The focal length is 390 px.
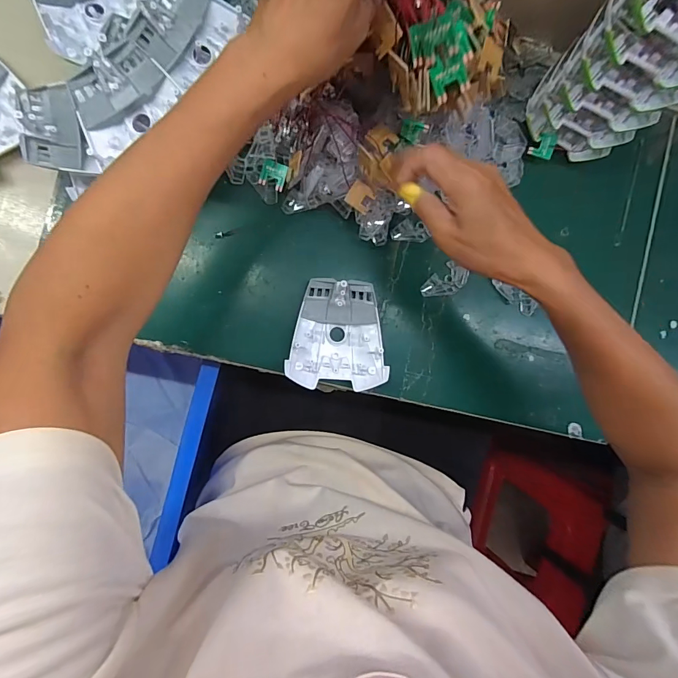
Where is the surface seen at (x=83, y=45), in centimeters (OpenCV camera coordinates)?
(-22.6, -26.0, 34.3)

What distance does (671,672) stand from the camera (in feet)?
0.670

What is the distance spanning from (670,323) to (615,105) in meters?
0.257

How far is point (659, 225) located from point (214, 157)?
506 millimetres

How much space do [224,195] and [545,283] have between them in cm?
30.5

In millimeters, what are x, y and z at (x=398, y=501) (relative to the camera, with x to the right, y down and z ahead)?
(65, 177, 421)

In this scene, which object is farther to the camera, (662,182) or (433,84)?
(662,182)

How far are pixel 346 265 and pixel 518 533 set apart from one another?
1.221m

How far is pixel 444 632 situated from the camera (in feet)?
0.792

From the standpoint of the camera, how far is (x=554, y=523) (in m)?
0.812

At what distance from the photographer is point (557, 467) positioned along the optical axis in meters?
0.894

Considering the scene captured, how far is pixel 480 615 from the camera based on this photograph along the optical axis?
243 millimetres

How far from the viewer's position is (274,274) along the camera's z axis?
40.3 cm

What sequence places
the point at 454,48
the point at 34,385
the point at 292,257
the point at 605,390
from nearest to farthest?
the point at 34,385, the point at 454,48, the point at 605,390, the point at 292,257

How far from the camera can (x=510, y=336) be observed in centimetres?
43.2

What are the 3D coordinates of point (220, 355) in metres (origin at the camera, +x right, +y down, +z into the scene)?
(-0.121, 0.017, 0.396)

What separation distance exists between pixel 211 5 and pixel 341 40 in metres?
0.167

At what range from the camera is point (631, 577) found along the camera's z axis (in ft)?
0.831

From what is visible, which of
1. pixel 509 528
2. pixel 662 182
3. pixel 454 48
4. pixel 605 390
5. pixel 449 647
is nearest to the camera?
pixel 449 647

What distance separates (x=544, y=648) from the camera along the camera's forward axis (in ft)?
0.766

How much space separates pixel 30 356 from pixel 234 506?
272 mm

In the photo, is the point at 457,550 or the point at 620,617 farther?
the point at 457,550

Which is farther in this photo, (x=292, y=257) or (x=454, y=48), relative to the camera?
(x=292, y=257)
